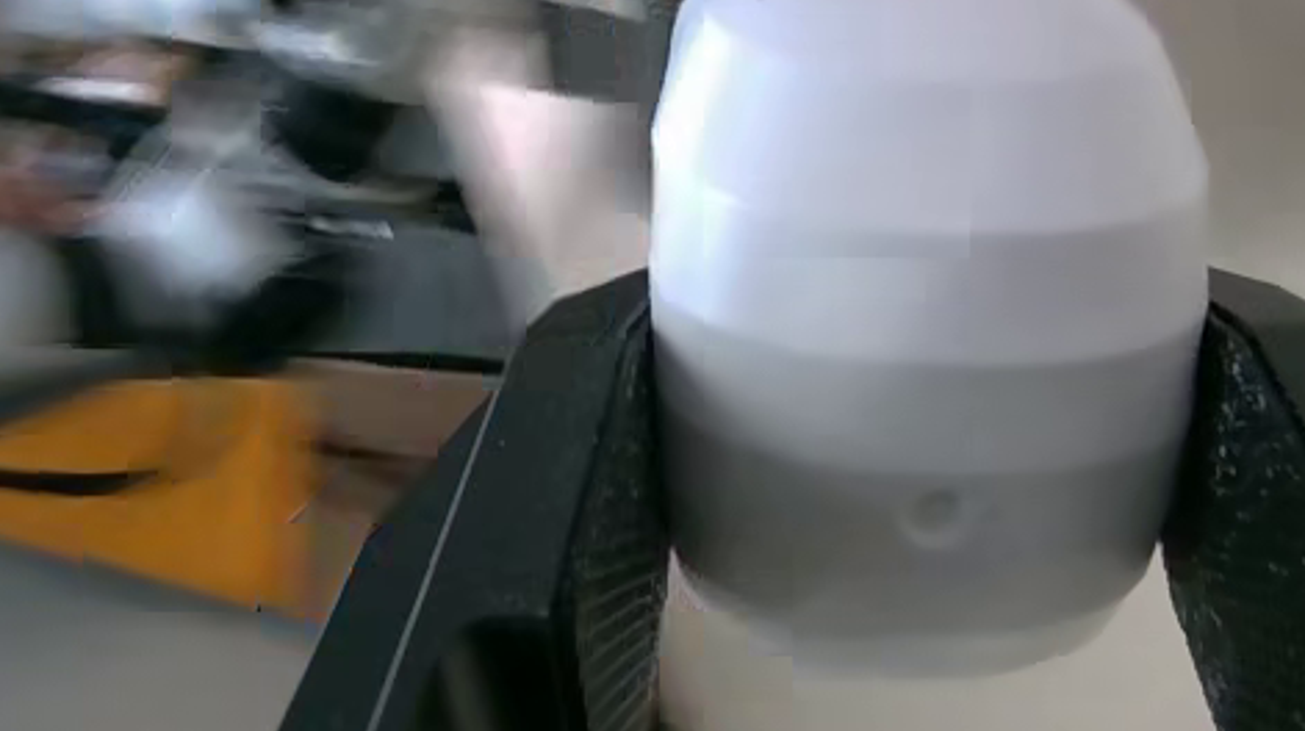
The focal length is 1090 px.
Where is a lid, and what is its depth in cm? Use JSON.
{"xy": [935, 269], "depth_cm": 7.0}
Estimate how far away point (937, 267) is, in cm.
7.0
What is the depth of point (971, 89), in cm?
7.4
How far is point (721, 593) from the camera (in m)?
0.083
